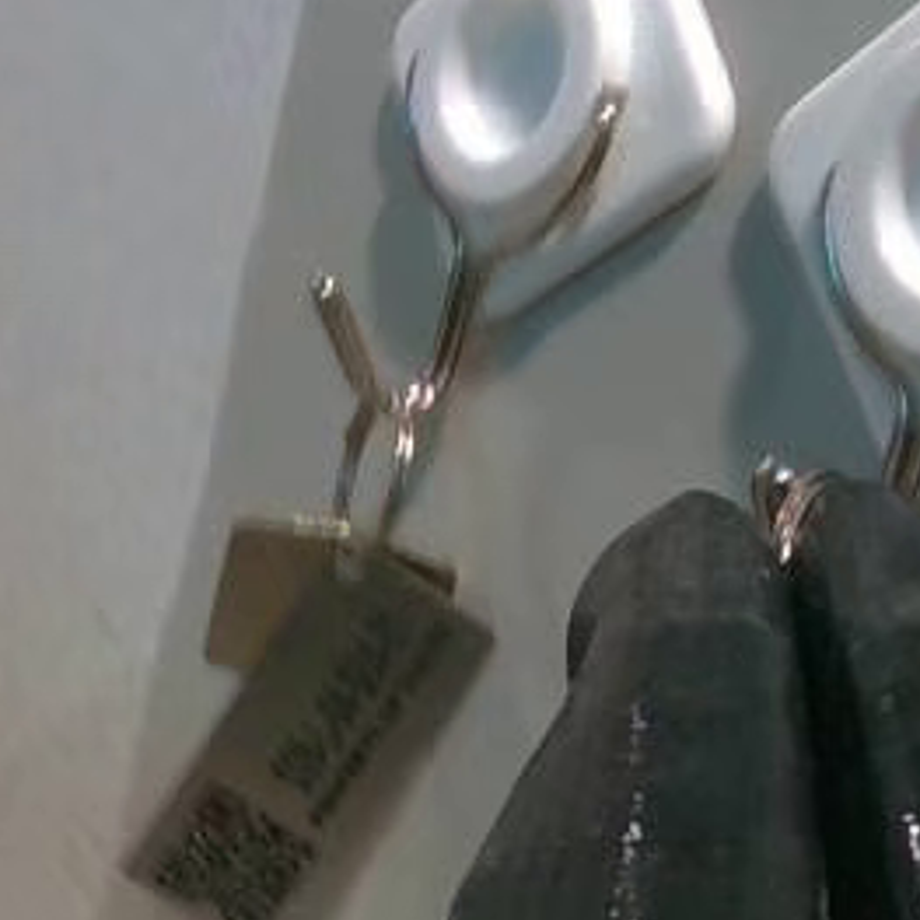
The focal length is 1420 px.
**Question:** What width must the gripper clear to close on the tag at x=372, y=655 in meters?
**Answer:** ~0.02 m.

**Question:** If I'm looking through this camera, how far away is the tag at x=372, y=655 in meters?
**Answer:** ~0.16 m.

